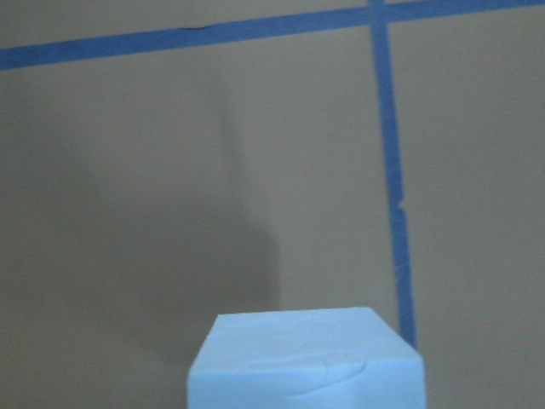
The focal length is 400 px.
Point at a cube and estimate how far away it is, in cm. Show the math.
Position in the image: (306, 362)
Edges: (196, 357), (421, 357)
Size in pixels = 421 − 196 = 225 px
Actual size ≈ 6.4 cm
Depth = focal length × actual size / size in pixels = 400 × 6.4 / 225 = 11.4 cm
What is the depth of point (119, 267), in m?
0.206
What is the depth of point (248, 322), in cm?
14.6
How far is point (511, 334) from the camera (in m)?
0.237
